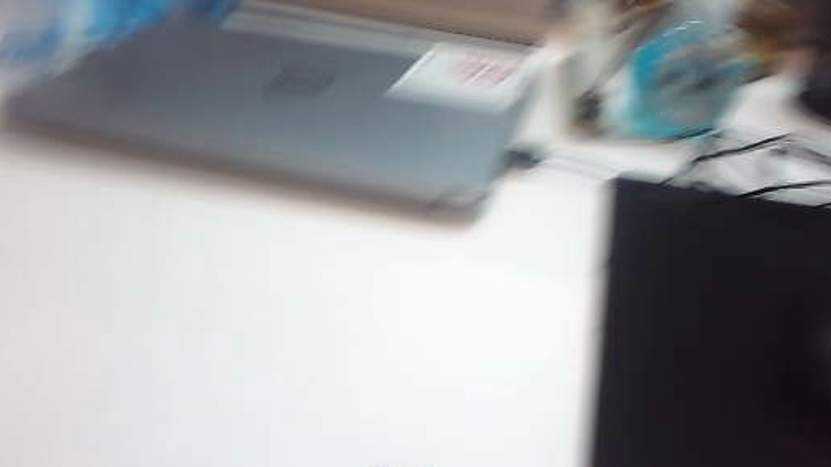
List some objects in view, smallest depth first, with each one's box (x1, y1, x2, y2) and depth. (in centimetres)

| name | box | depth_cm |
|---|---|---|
| black cable | [504, 145, 620, 181] | 50.1 |
| gray laptop | [7, 23, 525, 210] | 50.4 |

